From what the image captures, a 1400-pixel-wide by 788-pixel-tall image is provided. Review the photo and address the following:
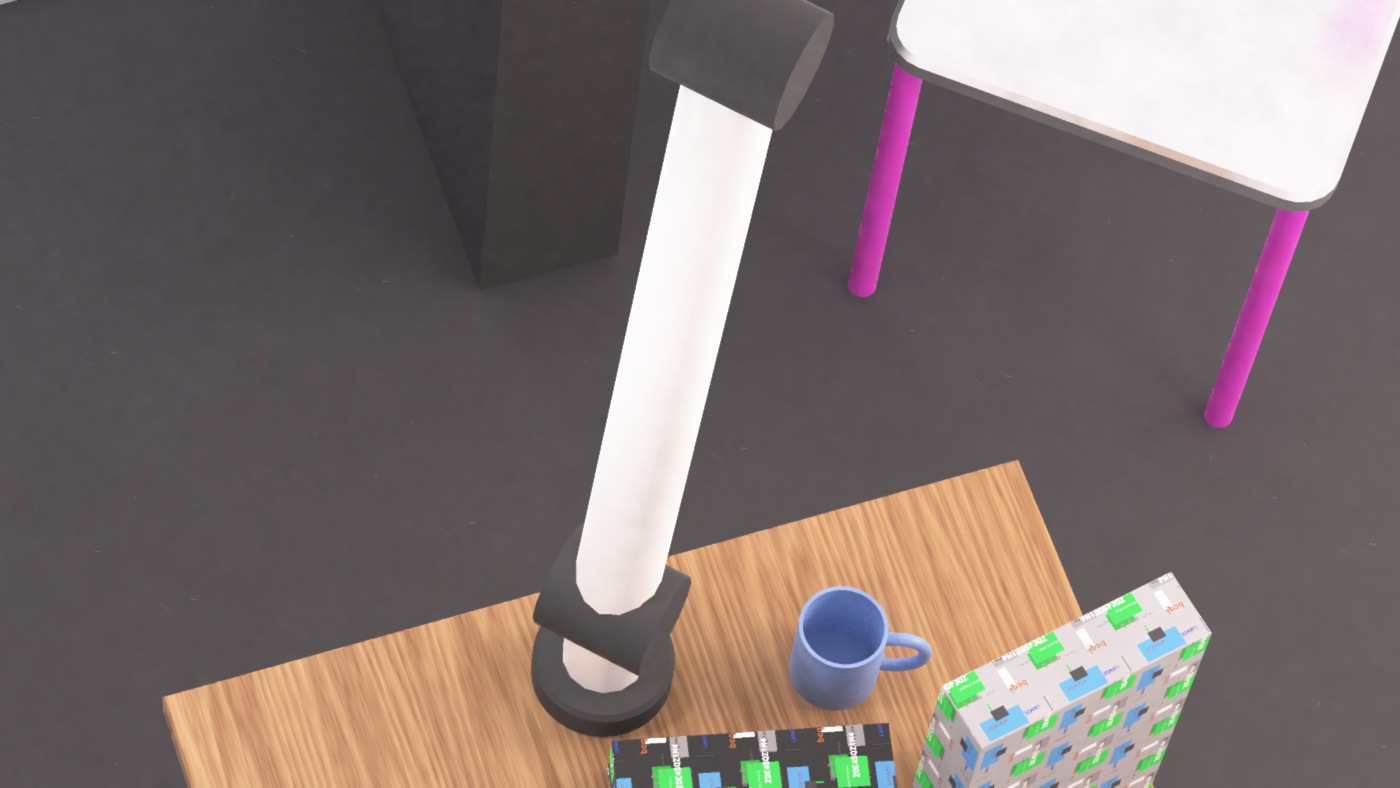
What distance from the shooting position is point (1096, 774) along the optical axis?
3688 millimetres

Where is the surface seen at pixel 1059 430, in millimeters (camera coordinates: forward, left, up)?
(4994, -357, -36)

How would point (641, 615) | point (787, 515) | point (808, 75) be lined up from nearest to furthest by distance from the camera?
point (808, 75)
point (641, 615)
point (787, 515)

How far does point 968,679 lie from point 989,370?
1522mm

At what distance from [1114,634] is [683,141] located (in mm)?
554

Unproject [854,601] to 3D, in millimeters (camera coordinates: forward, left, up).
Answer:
(3798, -117, -157)

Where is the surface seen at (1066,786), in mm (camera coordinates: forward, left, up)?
(3674, -268, -287)

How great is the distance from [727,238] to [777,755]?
0.588 metres

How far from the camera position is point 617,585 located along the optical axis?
363.2 cm

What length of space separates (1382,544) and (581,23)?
98.5cm

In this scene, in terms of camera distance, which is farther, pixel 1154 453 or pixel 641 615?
pixel 1154 453

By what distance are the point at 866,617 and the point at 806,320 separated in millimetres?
1246

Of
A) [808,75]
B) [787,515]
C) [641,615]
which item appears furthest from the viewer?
[787,515]

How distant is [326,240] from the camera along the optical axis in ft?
16.501

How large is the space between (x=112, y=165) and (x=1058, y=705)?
5.936 ft

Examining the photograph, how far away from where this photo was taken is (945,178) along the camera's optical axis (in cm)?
512.0

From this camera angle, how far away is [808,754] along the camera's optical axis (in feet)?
12.284

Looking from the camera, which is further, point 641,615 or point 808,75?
point 641,615

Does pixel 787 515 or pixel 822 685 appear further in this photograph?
pixel 787 515

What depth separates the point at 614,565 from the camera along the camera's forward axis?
11.848ft

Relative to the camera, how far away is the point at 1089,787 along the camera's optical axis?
370.6 centimetres

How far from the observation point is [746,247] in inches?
199.36

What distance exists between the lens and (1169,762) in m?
4.833
